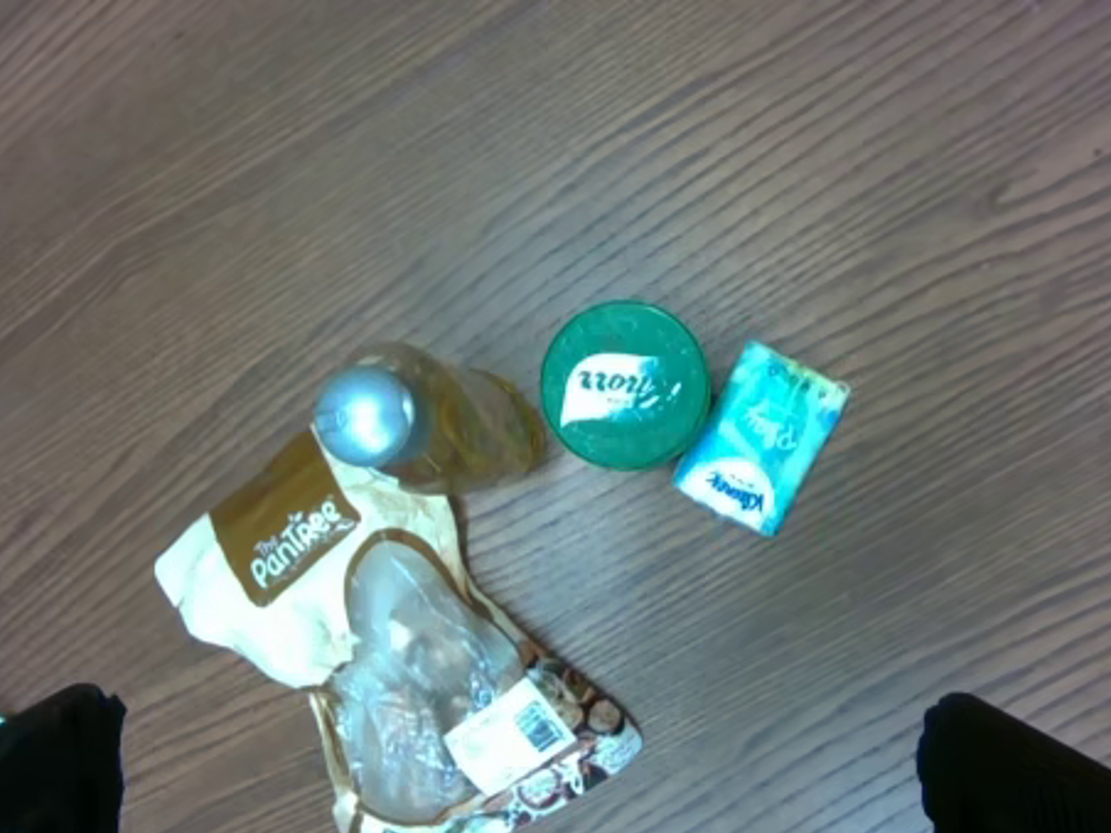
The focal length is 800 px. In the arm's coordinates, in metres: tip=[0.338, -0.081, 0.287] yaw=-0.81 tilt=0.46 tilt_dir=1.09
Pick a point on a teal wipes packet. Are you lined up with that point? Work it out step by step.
Teal wipes packet: at (748, 463)
Going straight down, the gripper lands at: (640, 514)
Offset right in the image ≈ 0.048 m
Offset up in the image ≈ 0.026 m
Image right, in the arm's axes = (cos(yaw), sin(yaw)) = (cos(-0.81), sin(-0.81)) = (0.689, -0.724)
Image up, in the arm's axes = (-sin(yaw), cos(yaw)) = (0.724, 0.689)
Move = offset right * image right + offset up * image up = 0.048 * (0.689, -0.724) + 0.026 * (0.724, 0.689) = (0.052, -0.017) m
Target = tip + move = (0.338, -0.081) + (0.052, -0.017) = (0.390, -0.098) m
Length of the move = sqrt(0.052^2 + (-0.017)^2) = 0.055 m
Lined up (within 0.02 m)? 0.055 >= 0.02, so no
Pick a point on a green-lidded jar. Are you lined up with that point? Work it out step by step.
Green-lidded jar: at (628, 384)
Going straight down, the gripper lands at: (640, 514)
Offset right in the image ≈ -0.001 m
Offset up in the image ≈ 0.057 m
Image right, in the arm's axes = (cos(yaw), sin(yaw)) = (cos(-0.81), sin(-0.81)) = (0.689, -0.724)
Image up, in the arm's axes = (-sin(yaw), cos(yaw)) = (0.724, 0.689)
Move = offset right * image right + offset up * image up = -0.001 * (0.689, -0.724) + 0.057 * (0.724, 0.689) = (0.041, 0.040) m
Target = tip + move = (0.338, -0.081) + (0.041, 0.040) = (0.379, -0.041) m
Length of the move = sqrt(0.041^2 + 0.040^2) = 0.057 m
Lined up (within 0.02 m)? 0.057 >= 0.02, so no
